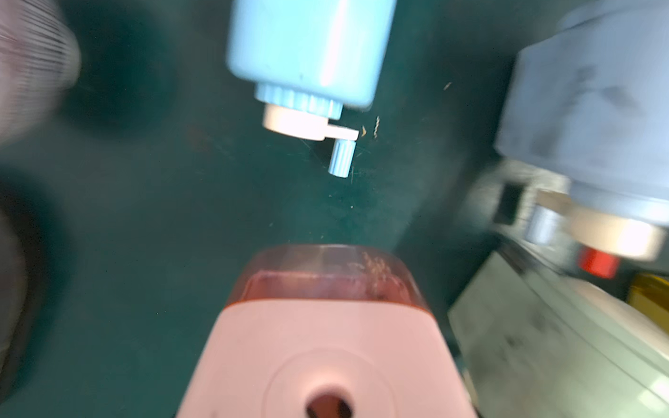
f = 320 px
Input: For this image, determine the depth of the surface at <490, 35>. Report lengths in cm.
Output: 16.7 cm
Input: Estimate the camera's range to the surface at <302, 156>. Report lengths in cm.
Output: 19.2 cm
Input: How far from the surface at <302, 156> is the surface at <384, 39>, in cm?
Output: 8.8 cm
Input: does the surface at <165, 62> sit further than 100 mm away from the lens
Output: yep
